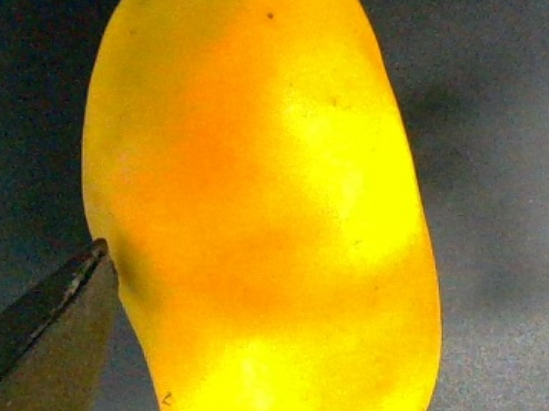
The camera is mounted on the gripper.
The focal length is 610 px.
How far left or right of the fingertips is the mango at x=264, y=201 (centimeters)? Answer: left: 1.4 cm
